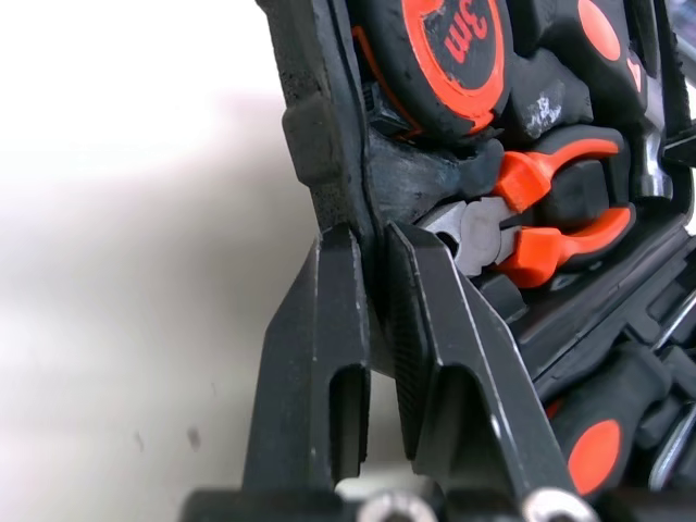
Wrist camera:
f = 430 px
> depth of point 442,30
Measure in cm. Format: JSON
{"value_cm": 10.3}
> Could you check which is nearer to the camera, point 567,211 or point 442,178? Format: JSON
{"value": "point 442,178"}
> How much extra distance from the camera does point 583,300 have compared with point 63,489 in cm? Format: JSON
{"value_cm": 3.8}
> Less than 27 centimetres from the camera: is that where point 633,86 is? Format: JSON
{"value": true}
